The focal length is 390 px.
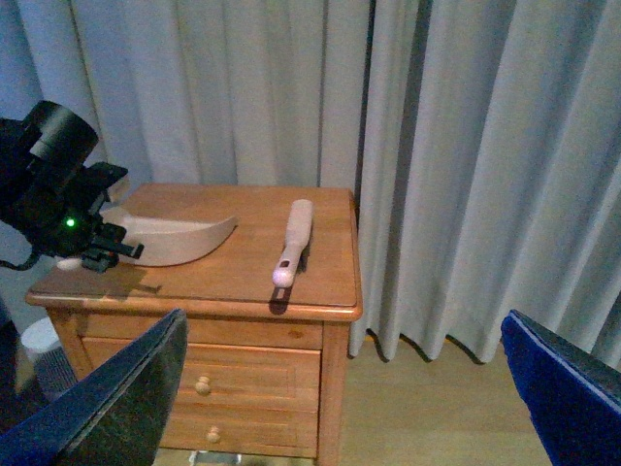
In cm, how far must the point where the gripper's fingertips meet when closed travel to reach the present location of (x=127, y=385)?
5.1

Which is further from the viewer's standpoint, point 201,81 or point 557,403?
point 201,81

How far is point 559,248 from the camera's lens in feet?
3.016

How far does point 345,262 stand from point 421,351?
63.9 cm

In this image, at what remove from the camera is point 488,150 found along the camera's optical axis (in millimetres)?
748

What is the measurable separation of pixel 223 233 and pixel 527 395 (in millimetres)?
581

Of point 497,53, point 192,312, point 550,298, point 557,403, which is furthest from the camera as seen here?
point 550,298

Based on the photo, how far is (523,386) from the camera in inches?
3.61

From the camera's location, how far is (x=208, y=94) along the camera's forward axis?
788 mm

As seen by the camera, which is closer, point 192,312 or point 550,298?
point 192,312

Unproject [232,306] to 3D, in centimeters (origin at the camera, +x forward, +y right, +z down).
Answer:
(52.4, -10.6, 9.4)

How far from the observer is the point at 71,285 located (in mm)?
558

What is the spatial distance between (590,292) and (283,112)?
89.3cm

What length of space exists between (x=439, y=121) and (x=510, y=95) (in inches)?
5.19

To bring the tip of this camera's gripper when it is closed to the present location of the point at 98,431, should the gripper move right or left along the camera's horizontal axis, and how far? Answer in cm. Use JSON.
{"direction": "left", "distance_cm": 4.4}

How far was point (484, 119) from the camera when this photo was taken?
738mm

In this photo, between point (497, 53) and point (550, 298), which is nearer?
point (497, 53)

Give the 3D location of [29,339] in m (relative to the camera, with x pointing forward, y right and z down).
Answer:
(0.760, -0.558, 0.204)

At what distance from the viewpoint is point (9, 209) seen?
32.5 cm

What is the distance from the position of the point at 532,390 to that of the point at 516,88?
29.87 inches

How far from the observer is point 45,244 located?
14.48 inches

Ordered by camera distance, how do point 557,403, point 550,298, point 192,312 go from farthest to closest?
point 550,298, point 192,312, point 557,403

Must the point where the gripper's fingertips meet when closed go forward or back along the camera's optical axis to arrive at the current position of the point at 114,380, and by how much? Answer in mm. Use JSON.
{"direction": "back", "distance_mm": 28}

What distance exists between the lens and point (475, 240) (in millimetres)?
903

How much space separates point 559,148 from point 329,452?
726mm

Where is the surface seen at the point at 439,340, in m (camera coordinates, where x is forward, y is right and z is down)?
(1.053, 0.351, 0.283)

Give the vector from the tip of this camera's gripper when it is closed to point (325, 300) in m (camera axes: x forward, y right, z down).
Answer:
(0.431, 0.013, 0.065)
